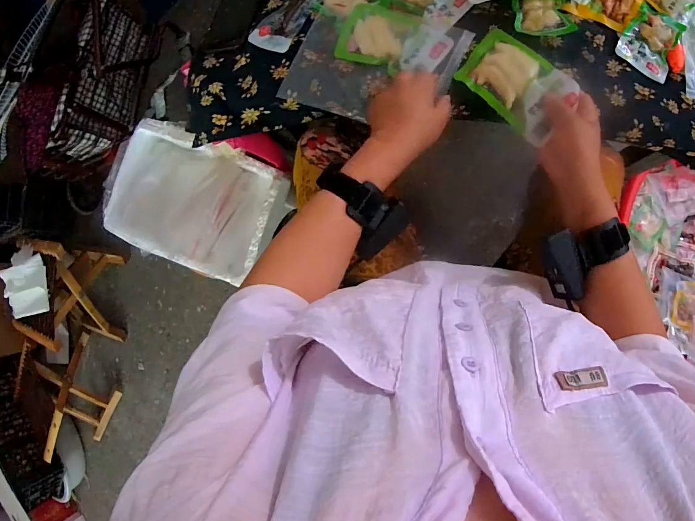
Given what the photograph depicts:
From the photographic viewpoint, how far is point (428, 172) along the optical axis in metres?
0.871

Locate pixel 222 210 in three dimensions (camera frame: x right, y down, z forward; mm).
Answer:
(-220, -84, 625)

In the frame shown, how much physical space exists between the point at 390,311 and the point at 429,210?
68.3 cm

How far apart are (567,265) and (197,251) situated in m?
0.551

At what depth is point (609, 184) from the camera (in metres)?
0.375

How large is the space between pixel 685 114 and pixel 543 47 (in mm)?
223

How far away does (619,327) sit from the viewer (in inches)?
10.80

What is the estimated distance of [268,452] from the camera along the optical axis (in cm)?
16.7

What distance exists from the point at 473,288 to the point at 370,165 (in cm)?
15.0

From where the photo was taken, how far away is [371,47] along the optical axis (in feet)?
1.334

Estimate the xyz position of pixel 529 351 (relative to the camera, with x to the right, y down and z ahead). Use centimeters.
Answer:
(11.0, 5.7, 20.6)

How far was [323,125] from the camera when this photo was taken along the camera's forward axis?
1.574 ft

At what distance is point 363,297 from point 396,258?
229 mm

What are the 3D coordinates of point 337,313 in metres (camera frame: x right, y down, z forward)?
(-0.008, 0.035, 0.250)

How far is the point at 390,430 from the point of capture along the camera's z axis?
17.2cm

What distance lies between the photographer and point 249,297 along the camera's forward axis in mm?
298

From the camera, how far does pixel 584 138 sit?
0.957ft
